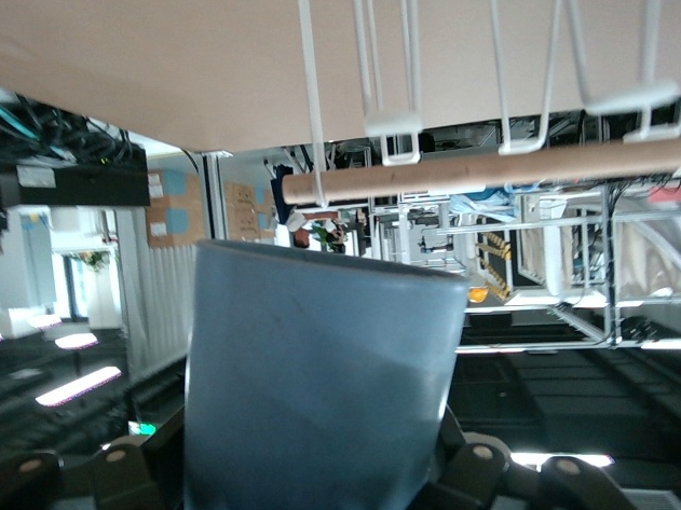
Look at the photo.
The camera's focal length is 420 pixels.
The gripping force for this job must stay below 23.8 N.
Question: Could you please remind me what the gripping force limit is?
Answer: 23.8 N

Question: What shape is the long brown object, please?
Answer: It is a straight, round cylinder.

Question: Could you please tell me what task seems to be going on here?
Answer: Handling a cup near a rack

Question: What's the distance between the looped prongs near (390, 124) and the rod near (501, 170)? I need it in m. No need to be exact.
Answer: About 0.07 meters, straight-line.

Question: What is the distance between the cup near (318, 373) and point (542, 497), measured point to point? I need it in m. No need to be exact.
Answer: About 0.06 meters apart.

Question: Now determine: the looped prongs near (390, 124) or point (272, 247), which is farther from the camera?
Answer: The more distant is the looped prongs near (390, 124).

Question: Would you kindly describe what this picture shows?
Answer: An upside-down view of a workshop-like room shows a blue-grey cup between dark gripper fingers, with white wire prongs and a long brown pole beyond it.

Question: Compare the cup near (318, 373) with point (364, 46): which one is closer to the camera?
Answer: Closer: the cup near (318, 373)

